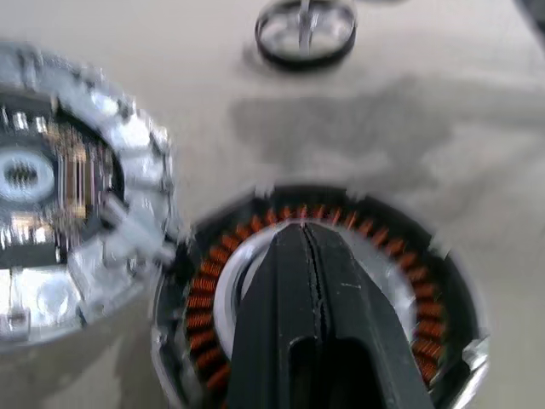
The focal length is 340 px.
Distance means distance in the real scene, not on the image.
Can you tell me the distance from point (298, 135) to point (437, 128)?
3.33 inches

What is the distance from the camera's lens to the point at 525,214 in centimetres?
15.3

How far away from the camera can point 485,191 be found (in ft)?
0.536

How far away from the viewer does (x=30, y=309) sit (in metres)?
0.079

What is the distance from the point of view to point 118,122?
11.7 cm

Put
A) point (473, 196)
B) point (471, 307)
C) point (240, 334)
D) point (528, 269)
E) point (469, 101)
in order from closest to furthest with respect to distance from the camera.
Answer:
point (240, 334) → point (471, 307) → point (528, 269) → point (473, 196) → point (469, 101)

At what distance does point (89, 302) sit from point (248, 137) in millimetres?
133

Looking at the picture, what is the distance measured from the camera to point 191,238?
114 millimetres

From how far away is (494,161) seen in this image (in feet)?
0.585

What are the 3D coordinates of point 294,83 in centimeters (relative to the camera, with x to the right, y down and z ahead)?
(1.7, -8.6, 23.6)

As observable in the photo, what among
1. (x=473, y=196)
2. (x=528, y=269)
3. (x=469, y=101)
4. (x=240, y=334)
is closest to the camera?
(x=240, y=334)

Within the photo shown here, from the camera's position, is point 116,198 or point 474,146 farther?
point 474,146

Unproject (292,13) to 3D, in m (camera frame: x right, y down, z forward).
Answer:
(0.018, -0.150, 0.257)

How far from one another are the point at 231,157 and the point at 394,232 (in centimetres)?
10.1

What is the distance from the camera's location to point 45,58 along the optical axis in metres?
0.110

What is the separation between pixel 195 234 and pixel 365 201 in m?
0.063

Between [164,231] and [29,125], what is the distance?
52 millimetres

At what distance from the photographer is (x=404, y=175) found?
172mm

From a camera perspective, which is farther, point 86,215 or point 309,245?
point 86,215

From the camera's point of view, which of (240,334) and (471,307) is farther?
(471,307)

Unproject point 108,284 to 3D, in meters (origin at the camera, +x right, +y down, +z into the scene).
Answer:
(-0.045, 0.022, 0.092)

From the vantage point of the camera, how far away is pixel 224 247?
0.384 feet

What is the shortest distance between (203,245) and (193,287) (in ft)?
0.053
